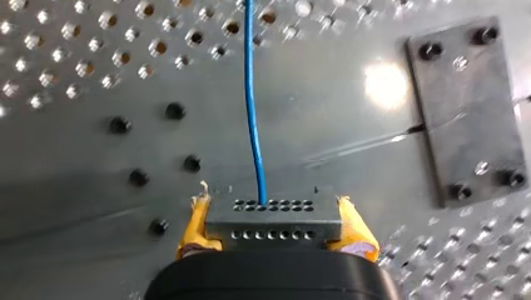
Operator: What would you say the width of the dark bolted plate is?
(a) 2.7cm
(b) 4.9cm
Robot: (b)
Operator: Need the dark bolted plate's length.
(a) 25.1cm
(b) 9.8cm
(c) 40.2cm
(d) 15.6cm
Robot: (b)
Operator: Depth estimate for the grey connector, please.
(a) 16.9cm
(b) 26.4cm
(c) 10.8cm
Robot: (c)
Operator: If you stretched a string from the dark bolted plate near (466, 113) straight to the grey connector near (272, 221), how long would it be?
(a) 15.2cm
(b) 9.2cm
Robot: (a)
